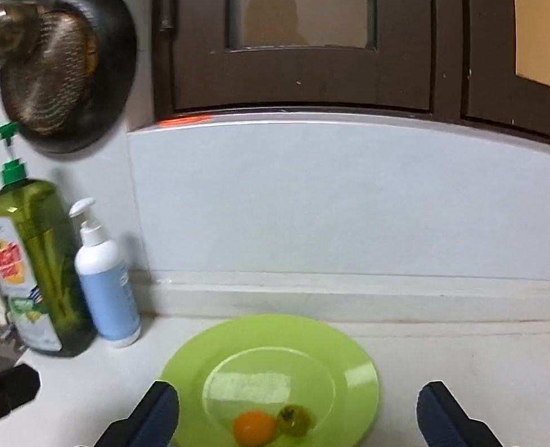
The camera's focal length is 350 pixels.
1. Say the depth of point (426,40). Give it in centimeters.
37.2cm
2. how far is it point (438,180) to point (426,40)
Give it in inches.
7.4in
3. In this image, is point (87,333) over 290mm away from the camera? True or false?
True
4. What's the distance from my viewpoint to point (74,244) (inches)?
15.1in
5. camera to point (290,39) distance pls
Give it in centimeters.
41.2cm
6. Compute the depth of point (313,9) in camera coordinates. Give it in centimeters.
39.5cm
